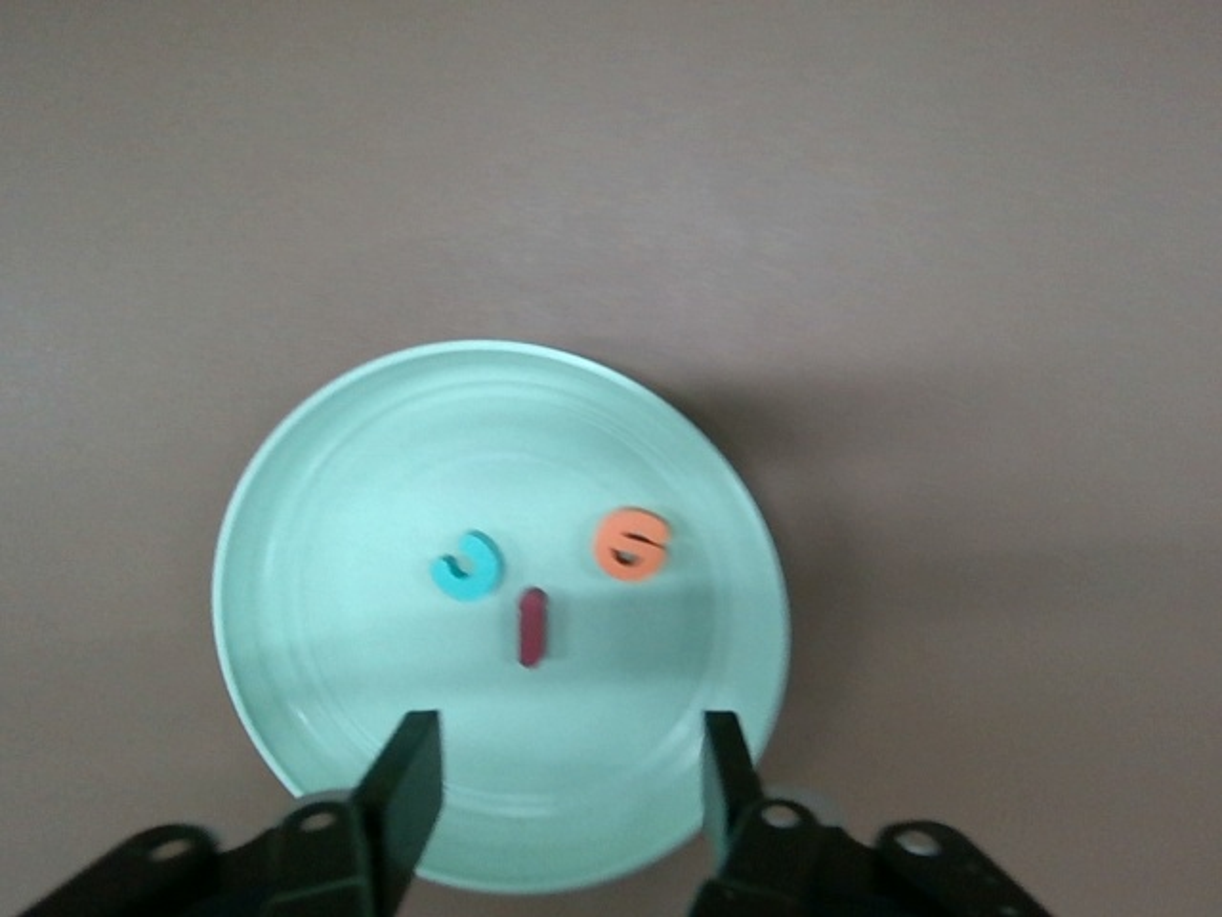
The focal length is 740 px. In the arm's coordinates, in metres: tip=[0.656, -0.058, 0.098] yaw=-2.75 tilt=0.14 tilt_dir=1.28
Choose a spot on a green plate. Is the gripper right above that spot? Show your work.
Green plate: pixel (516, 444)
Where the gripper would land: (613, 587)
Offset right in the picture ≈ -0.032 m
Offset up in the picture ≈ 0.051 m
Picture right, in the arm's axes = (cos(yaw), sin(yaw)) = (cos(-2.75), sin(-2.75)) = (-0.924, -0.382)
Picture up, in the arm's axes = (-sin(yaw), cos(yaw)) = (0.382, -0.924)
Move = offset right * picture right + offset up * picture up = -0.032 * (-0.924, -0.382) + 0.051 * (0.382, -0.924) = (0.049, -0.035) m
Goal = tip + move = (0.656, -0.058) + (0.049, -0.035) = (0.705, -0.093) m
Distance to move = sqrt(0.049^2 + (-0.035)^2) = 0.060 m
Lined up (within 0.02 m)? 0.060 >= 0.02, so no
